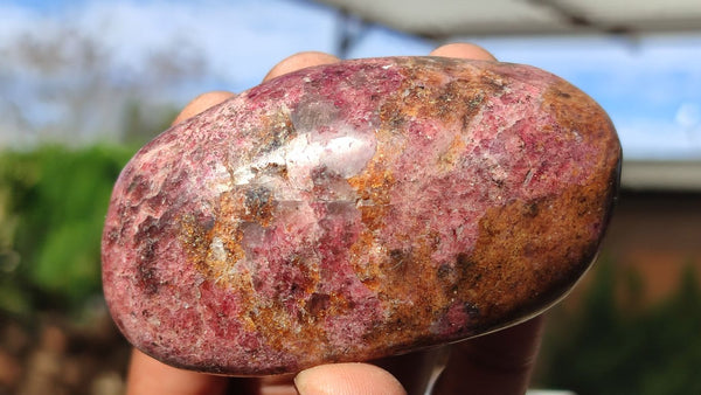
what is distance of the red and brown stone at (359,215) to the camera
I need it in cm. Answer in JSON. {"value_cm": 19.9}
